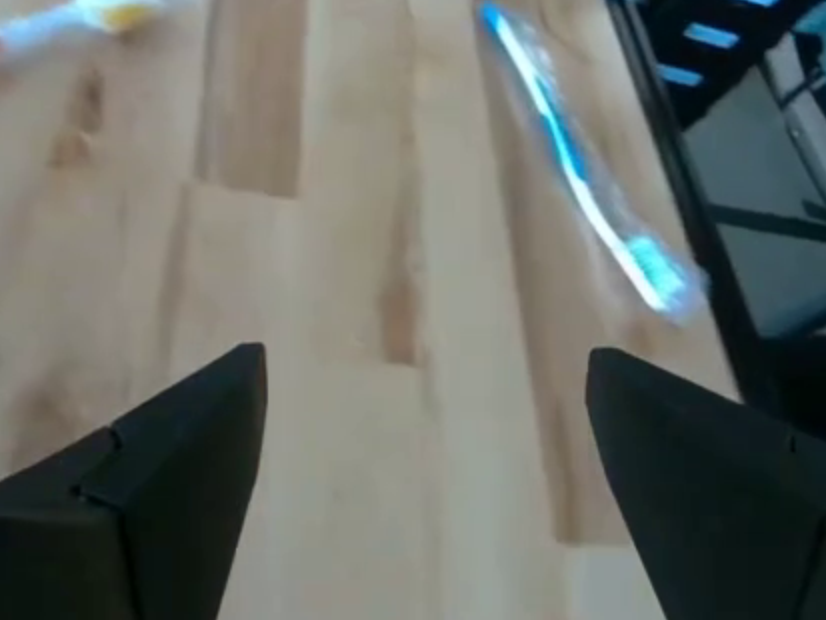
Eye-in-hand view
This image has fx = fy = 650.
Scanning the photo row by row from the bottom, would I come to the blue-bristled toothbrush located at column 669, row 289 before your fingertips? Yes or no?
no
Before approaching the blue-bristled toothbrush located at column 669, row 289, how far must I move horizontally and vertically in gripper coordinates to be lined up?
right 11.0 cm / down 3.9 cm
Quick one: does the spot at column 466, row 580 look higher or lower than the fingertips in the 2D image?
lower
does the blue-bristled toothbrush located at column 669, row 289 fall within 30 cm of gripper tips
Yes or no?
yes
